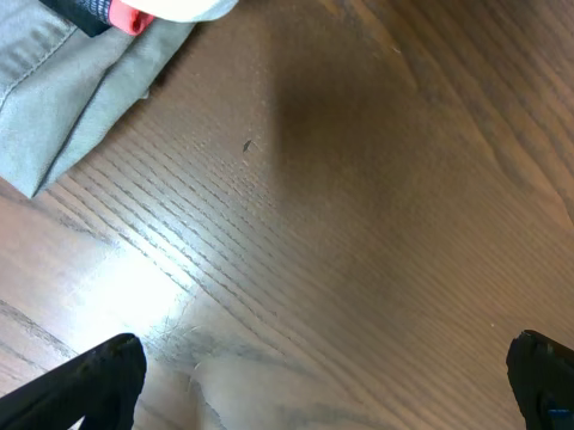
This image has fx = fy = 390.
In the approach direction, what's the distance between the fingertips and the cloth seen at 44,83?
3.8 inches.
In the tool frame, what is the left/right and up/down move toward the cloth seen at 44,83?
Left by 4.6 inches, then up by 2.0 inches.
